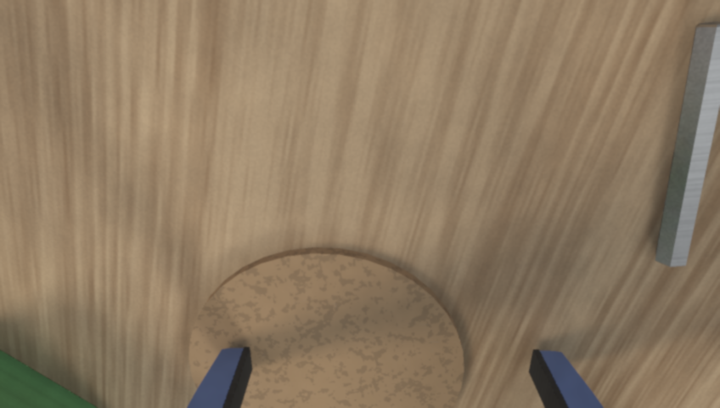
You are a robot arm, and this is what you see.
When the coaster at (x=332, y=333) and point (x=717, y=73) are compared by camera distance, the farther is the coaster at (x=332, y=333).
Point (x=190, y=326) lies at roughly 16.0 cm from the camera.
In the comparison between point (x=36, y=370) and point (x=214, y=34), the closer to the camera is point (x=214, y=34).
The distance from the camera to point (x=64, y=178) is 13.8 cm.
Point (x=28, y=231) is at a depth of 14.6 cm.
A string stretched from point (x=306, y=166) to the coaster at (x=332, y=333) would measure 5.9 cm.
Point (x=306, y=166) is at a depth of 13.4 cm.
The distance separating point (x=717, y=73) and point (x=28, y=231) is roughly 20.1 cm.
